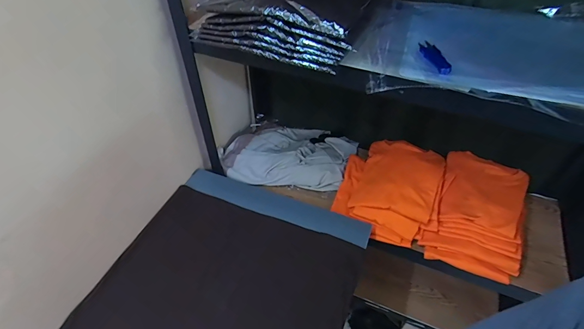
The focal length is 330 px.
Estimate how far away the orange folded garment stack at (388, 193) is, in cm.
88.4
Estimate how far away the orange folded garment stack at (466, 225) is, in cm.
80.8
